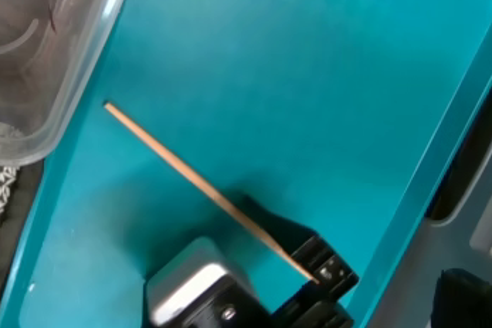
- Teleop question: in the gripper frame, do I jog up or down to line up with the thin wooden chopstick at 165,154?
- Go down.
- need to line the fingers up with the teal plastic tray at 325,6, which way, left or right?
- My answer: right.
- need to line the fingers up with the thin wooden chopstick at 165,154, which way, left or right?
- My answer: left.
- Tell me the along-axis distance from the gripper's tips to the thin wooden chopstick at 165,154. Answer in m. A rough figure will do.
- Approximately 0.20 metres.
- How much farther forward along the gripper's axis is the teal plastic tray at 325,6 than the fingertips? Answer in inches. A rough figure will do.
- Roughly 10 inches ahead of the tips.
